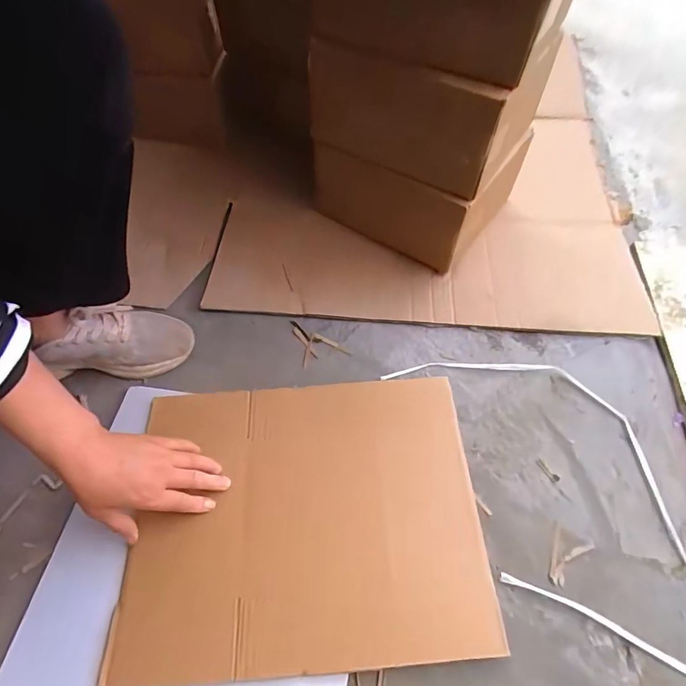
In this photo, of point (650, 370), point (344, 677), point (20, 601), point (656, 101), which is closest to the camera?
point (344, 677)

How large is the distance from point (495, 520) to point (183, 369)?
0.447m

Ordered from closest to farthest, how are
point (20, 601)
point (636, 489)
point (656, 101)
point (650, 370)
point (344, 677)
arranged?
point (344, 677) → point (20, 601) → point (636, 489) → point (650, 370) → point (656, 101)

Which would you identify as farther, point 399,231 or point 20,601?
point 399,231

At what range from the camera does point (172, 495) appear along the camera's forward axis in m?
0.436

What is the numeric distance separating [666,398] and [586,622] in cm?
31.3

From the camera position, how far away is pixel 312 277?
762 millimetres

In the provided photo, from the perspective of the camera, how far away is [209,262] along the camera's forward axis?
706 millimetres

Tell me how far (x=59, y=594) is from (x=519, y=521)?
19.98 inches

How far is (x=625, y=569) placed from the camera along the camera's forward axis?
1.492 ft

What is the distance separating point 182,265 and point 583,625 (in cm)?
71.9

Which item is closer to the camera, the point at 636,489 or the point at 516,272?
the point at 636,489

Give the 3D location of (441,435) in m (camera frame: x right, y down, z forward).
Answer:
(0.121, 0.113, 0.521)

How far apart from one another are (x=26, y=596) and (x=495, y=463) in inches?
21.24

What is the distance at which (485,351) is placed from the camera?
61.3 cm

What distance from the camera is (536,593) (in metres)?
0.445

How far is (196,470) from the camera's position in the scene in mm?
460

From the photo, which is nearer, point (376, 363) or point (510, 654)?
point (510, 654)

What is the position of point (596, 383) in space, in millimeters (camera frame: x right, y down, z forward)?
(346, 55, 579)

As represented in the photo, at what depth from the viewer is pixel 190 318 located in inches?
24.94

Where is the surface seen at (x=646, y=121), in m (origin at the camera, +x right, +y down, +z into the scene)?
(0.706, -0.516, 0.989)

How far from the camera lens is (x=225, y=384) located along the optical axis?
59.5cm

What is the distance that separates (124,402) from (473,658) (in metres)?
0.488
